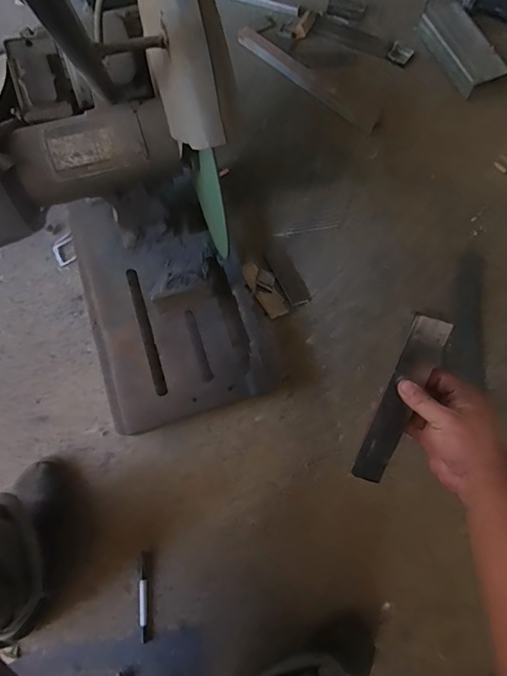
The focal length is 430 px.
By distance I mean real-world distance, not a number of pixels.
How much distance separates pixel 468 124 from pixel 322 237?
45.2cm

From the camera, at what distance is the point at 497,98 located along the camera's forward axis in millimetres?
1008

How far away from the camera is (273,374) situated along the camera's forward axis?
83.3 centimetres

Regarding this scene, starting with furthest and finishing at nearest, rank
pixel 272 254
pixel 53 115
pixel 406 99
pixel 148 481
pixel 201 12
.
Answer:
1. pixel 406 99
2. pixel 272 254
3. pixel 148 481
4. pixel 53 115
5. pixel 201 12

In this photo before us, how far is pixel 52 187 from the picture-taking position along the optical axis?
0.500 m

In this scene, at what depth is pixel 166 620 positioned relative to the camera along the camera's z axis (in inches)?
27.90

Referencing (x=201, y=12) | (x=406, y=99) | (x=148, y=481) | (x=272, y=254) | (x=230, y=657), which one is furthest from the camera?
(x=406, y=99)

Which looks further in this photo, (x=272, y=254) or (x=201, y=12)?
(x=272, y=254)

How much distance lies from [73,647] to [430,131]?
1.242m

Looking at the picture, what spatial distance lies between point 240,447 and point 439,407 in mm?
425

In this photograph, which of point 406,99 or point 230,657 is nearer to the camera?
point 230,657

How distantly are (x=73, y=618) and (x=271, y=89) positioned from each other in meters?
1.143

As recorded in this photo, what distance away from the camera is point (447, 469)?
44.6 centimetres

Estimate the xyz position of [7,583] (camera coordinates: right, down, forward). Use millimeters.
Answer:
(-338, 336, 586)

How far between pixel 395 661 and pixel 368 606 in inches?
4.08

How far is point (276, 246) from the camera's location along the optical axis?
907 mm

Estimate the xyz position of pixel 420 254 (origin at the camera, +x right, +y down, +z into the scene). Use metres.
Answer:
(0.353, -0.176, 0.905)

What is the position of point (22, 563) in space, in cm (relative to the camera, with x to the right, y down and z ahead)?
(-33.6, 32.9, 62.2)

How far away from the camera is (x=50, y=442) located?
80.6 centimetres

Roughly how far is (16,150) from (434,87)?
3.143 ft

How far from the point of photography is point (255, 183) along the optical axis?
95.1cm

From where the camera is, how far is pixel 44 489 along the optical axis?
74.8cm
